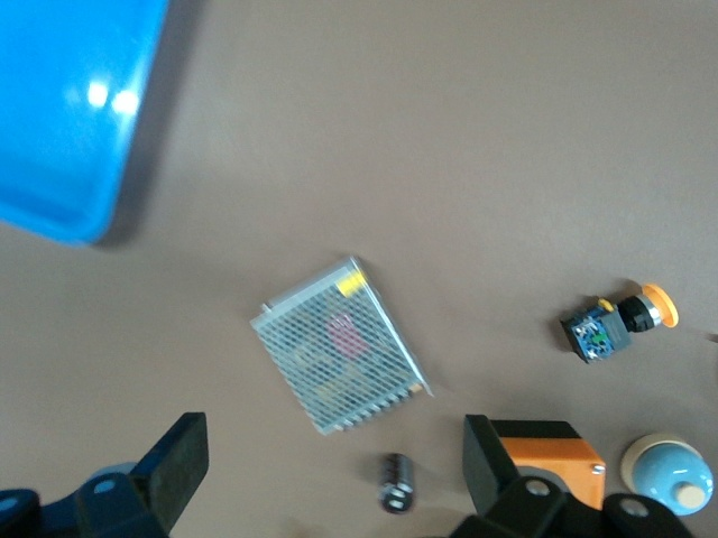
The actual distance between the orange-capped button at <619, 323> and point <106, 410> is close to 46.4 cm.
The actual distance between the capacitor at <395, 483> and the blue dome at <670, 474> is close to 22.3 cm.
The actual distance between the blue tray at <67, 124> and point <523, 485> is close to 43.6 cm.
The actual distance between point <406, 300> and the orange box at <550, 450> is close to 16.2 cm.
The actual distance between point <236, 387> and point <118, 411> is close to 11.9 cm.
The actual distance between point <2, 209> and point <193, 305> is close to 17.1 cm.
Seen from the camera, point <2, 209> lies at a depth of 35.8 cm.
